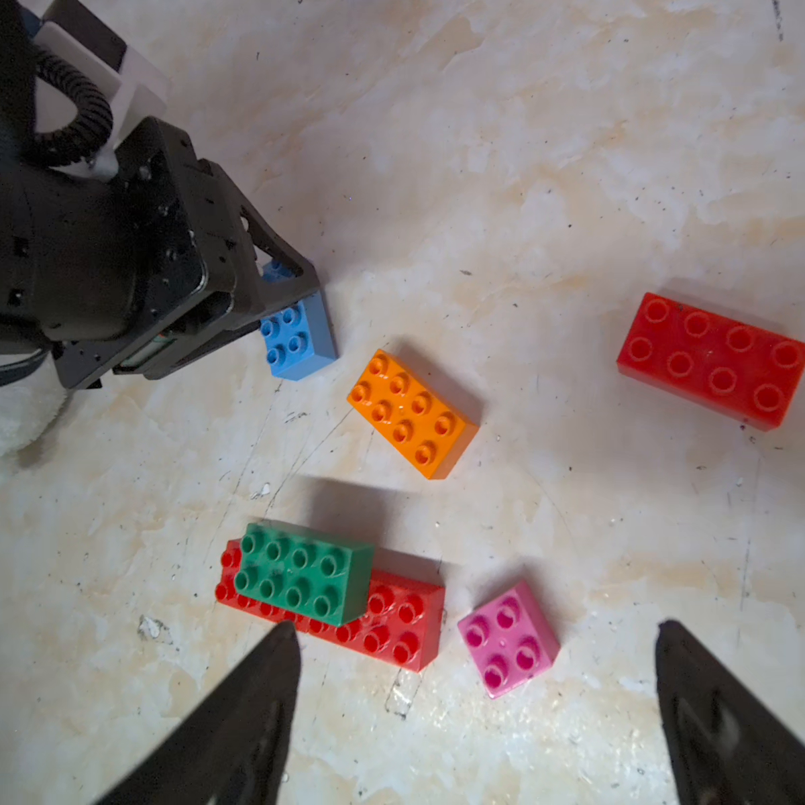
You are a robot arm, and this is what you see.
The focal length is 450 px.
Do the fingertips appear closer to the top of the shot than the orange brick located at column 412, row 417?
no
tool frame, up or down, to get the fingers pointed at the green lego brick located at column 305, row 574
down
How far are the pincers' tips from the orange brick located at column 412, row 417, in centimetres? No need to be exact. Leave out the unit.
14
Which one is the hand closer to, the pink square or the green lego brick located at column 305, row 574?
pink square
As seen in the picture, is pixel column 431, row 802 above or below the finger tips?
below
